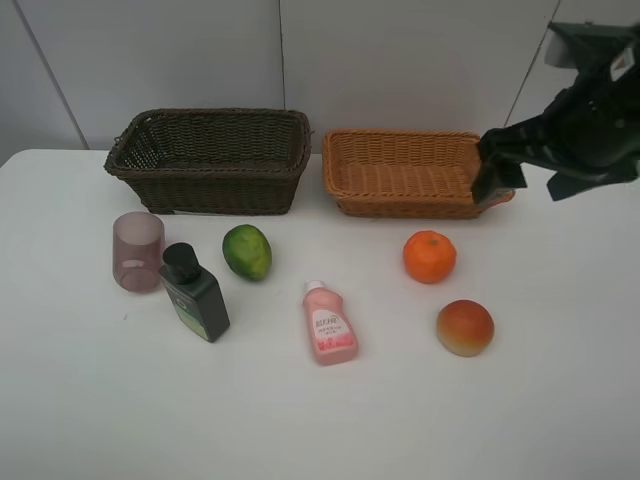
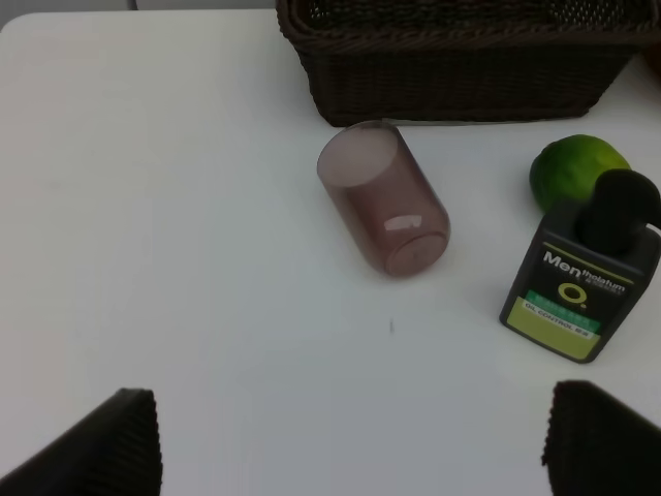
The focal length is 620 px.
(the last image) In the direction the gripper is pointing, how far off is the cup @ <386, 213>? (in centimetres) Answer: 28.0 cm or so.
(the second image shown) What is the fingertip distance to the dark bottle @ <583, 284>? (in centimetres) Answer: Estimated at 25.7 cm.
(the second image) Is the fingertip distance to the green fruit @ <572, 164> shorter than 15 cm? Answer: no
